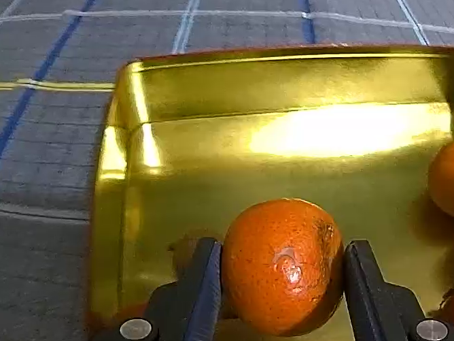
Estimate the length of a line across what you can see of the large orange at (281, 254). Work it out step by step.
Actual span ~ 3.9 cm
Opposite edges: (279, 337), (284, 198)
Span in pixels = sqrt((284 - 279)**2 + (337 - 198)**2) = 139 px
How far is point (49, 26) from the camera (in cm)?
33.3
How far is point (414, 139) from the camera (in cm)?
25.7
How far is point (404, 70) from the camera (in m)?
0.25
